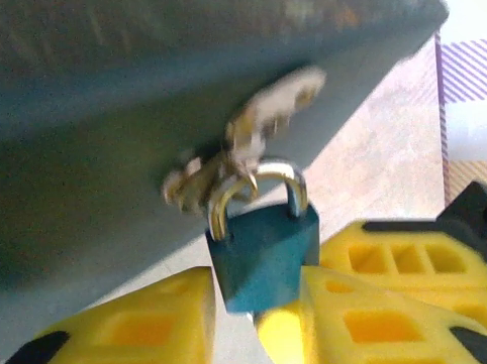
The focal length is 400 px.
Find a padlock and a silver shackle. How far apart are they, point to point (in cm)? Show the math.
Padlock: pixel (261, 247), depth ≈ 8.2 cm
Silver shackle: pixel (278, 169), depth ≈ 7.9 cm
Offset in the image plane ≈ 1.7 cm
Depth offset = 8.2 - 7.9 = 0.3 cm
Total distance = √(offset in the image plane² + depth offset²) = √(1.7² + 0.3²) = 1.7 cm
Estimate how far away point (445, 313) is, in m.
0.07
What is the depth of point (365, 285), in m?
0.08
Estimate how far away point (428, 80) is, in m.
0.51
